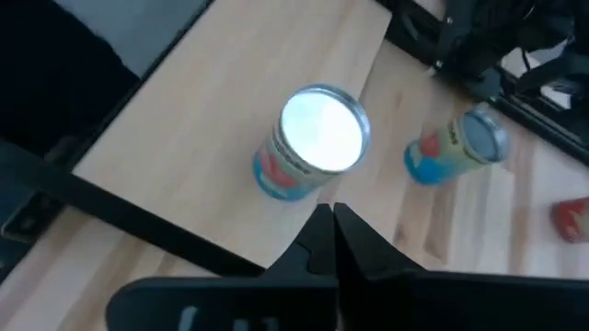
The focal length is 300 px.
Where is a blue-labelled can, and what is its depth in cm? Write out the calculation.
Location: (460, 146)
Opposite edges: (443, 127), (467, 171)
Apparent size = sqrt((467 - 443)^2 + (171 - 127)^2) = 50 px
True size: about 5.5 cm
Depth = focal length * true size / apparent size = 300 * 5.5 / 50 = 33.0 cm
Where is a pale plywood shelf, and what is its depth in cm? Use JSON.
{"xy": [221, 83], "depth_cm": 28.9}
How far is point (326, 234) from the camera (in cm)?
7.8
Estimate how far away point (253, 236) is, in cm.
25.3
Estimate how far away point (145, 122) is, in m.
0.255
